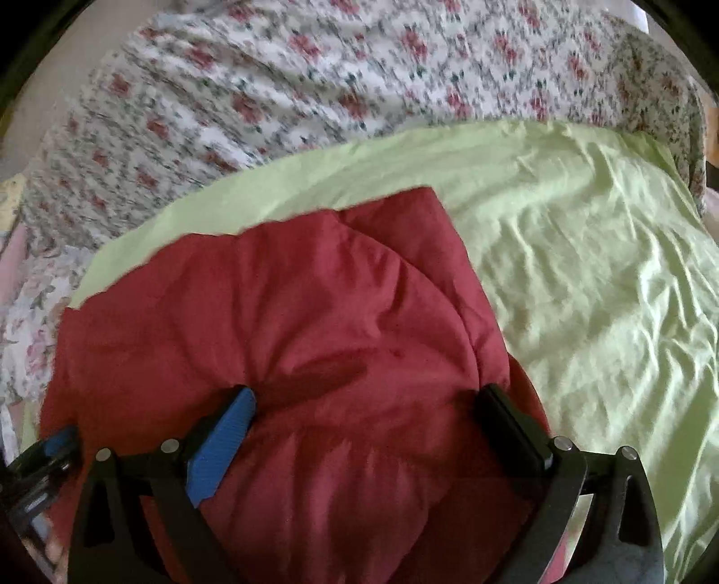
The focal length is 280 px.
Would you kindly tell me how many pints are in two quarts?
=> Four pints
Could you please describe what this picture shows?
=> Black gripper jaws are at a piece of red fabric lying on a wrinkled light green cloth, with floral-patterned fabric behind it.
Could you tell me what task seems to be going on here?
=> Handling or folding cloth
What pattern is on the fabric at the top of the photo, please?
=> It has a floral pattern with reddish flowers on a pale background.
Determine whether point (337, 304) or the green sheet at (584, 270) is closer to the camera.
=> Point (337, 304) is in front.
